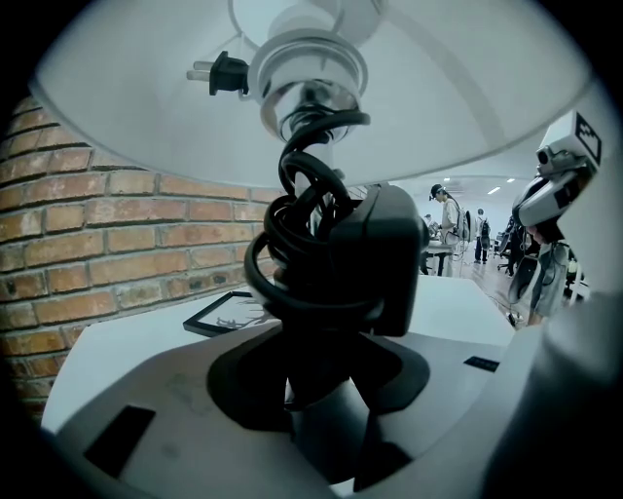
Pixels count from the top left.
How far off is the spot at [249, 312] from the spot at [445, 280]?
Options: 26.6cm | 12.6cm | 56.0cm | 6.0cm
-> 56.0cm
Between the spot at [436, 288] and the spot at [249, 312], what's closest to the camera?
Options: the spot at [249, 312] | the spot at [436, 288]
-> the spot at [249, 312]
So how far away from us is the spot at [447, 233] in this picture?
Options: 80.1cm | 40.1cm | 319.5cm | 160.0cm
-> 160.0cm
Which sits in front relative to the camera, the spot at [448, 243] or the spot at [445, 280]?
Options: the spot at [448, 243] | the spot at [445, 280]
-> the spot at [445, 280]
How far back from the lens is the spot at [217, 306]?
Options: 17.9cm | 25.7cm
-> 25.7cm
